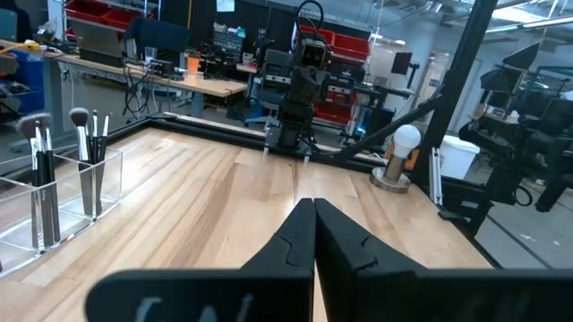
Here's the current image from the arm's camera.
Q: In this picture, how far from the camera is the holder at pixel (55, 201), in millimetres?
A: 316mm
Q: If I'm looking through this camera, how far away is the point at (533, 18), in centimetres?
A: 412.4cm
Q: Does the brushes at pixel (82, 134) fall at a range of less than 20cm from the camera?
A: no
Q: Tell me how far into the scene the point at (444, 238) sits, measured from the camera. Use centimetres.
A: 52.7cm
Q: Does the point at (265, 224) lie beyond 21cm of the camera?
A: yes
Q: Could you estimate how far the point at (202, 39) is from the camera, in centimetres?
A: 441.6cm
